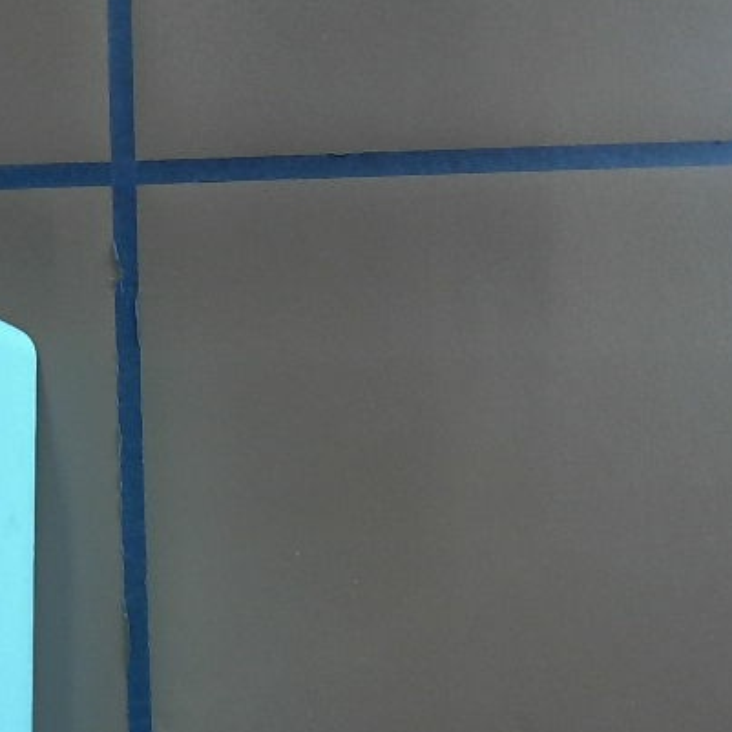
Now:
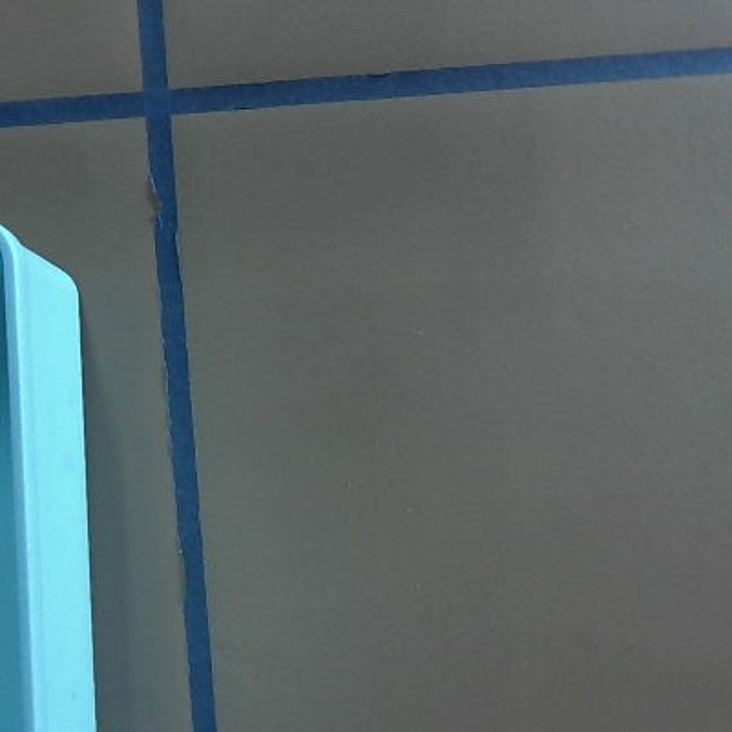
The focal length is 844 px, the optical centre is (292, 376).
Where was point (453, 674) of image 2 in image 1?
out of view
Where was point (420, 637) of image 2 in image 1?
[363, 712]
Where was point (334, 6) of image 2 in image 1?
[299, 88]
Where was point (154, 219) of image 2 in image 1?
[115, 284]
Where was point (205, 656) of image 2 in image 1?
[145, 723]
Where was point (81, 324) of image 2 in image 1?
[38, 383]
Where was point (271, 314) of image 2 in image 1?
[225, 381]
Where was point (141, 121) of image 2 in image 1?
[107, 189]
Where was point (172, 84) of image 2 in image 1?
[139, 156]
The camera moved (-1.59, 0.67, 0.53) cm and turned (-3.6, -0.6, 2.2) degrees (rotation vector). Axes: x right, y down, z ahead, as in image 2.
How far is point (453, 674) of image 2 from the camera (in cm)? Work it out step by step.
Same point in image 1: out of view, so can't triangulate
Estimated depth ≈ 35.7 cm
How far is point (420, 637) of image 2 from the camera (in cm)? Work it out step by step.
Same point in image 1: (363, 712)
Lens distortion: small
Corrected for the turn = (363, 712) rotated by (3.6, 0.6, -2.2) degrees = (382, 649)
Parallax in x = 382 − 420 = -38 px
Pixels from centre = 382 − 292 = 90 px
Depth = (focal length × move right − pixels from centre × move ahead) / parallax = (844 × (-1.59) − 90 × 0.53) / (-38) = (-1341.96 − 47.7) / (-38) = -1389.66 / (-38) = 36.6 cm
